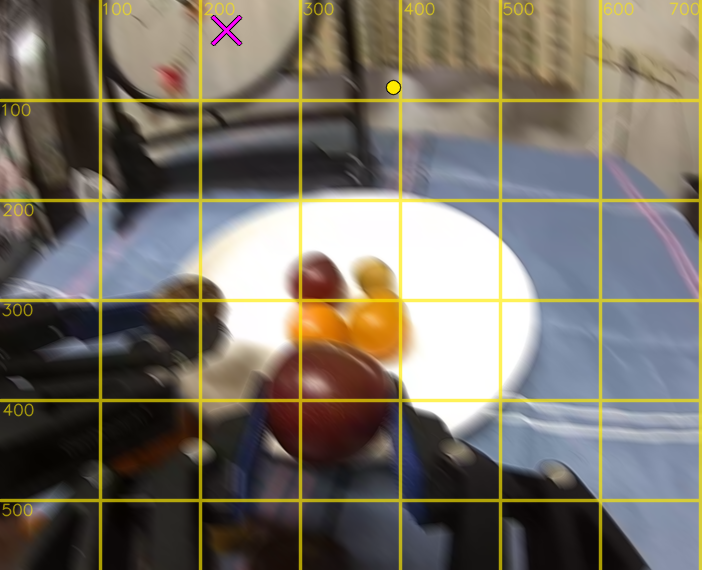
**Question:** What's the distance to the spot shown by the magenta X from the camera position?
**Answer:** 75.2 centimeters

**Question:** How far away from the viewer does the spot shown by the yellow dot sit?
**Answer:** 89.9 centimeters

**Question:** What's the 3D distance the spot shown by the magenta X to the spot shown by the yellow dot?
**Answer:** 51.8 centimeters

